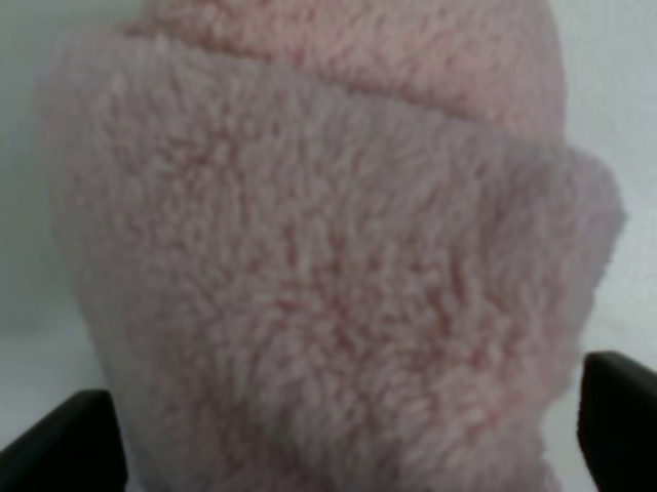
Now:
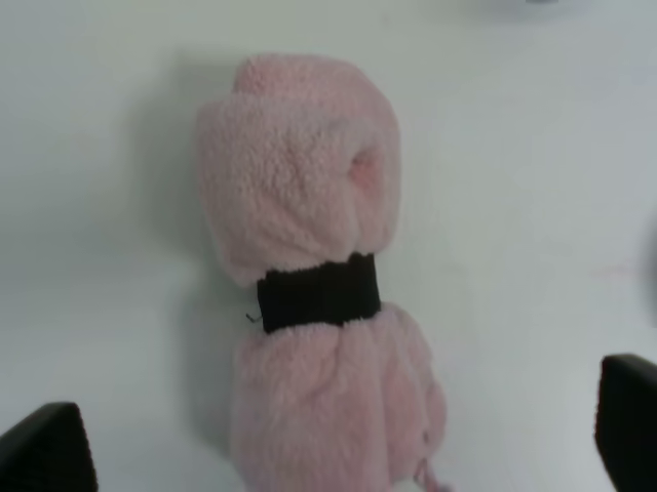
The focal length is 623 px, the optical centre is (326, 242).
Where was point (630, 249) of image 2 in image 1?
out of view
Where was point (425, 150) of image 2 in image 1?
[611, 92]
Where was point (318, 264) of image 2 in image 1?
out of view
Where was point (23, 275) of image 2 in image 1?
out of view
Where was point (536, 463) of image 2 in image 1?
out of view
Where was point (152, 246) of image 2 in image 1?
[29, 303]
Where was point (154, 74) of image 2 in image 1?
out of view
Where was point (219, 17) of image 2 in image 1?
out of view
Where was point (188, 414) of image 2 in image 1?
out of view
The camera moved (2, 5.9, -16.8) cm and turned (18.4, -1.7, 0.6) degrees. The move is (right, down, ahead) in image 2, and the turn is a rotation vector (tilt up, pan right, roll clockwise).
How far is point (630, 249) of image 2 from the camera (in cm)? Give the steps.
In image 1: out of view, so can't triangulate
Depth by eye ≈ 31.6 cm
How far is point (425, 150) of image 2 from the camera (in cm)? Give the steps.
In image 1: (611, 92)
Lens distortion: small
Without the rotation = (611, 92) rotated by (-18.4, 1.7, -0.6) degrees = (626, 291)
Shift in x = 626 - 425 = 201 px
Pixels from centre = 626 - 326 = 300 px
Depth = (focal length · move right - pixels from centre · move ahead) / shift = (623 · 2 - 300 · (-16.8)) / 201 = (1246 - (-5040)) / 201 = 6286 / 201 = 31.3 cm
